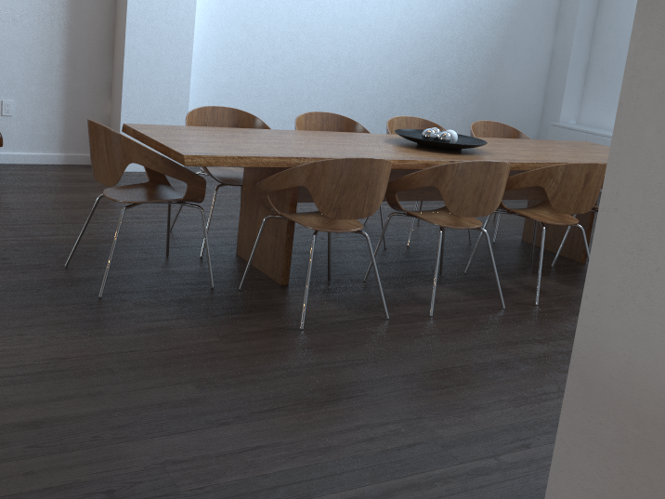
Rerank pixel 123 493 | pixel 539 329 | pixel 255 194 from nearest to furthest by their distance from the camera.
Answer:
pixel 123 493 → pixel 539 329 → pixel 255 194

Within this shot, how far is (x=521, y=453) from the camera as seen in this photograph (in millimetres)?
3008

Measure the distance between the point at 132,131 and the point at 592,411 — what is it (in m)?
3.31

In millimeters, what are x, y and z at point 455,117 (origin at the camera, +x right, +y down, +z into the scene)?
(1380, -1479, 9170)

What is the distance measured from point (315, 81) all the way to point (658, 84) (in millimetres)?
6690

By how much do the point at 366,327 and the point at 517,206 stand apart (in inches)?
154

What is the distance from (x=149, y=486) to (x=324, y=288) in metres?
2.18

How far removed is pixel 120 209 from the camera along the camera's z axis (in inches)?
228

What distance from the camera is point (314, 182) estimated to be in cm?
386

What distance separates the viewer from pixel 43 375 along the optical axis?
10.4 feet

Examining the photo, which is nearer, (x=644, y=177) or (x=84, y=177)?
(x=644, y=177)

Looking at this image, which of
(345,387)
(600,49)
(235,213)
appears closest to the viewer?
(345,387)

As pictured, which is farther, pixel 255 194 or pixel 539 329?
pixel 255 194

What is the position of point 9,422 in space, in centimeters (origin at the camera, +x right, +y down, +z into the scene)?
(-109, 58, 281)

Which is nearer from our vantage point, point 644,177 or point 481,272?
point 644,177

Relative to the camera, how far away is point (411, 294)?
4671mm

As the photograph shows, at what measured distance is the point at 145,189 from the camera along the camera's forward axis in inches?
175

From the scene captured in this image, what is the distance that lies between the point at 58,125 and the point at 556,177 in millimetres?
4365

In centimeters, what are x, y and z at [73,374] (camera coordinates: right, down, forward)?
(-100, 48, 321)

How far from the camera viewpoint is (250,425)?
298cm

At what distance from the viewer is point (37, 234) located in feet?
16.3

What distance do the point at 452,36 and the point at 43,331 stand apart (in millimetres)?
6422

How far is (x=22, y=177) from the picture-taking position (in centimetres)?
644
